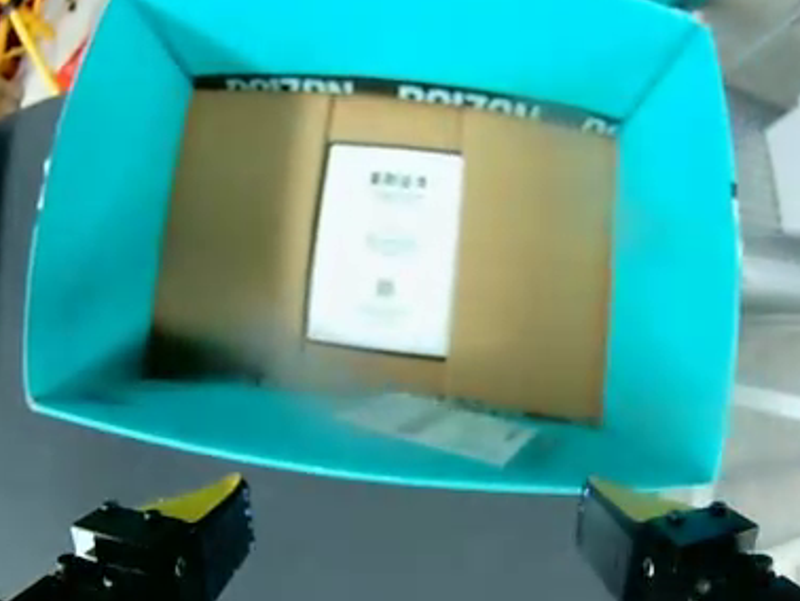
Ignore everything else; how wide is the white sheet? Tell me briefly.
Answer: I'd put it at 11.1 cm.
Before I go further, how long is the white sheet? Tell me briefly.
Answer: I'd put the white sheet at 16.3 cm.
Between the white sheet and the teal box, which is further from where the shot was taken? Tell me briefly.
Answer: It's the white sheet.
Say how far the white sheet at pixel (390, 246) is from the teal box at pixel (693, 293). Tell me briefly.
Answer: roughly 22.1 cm
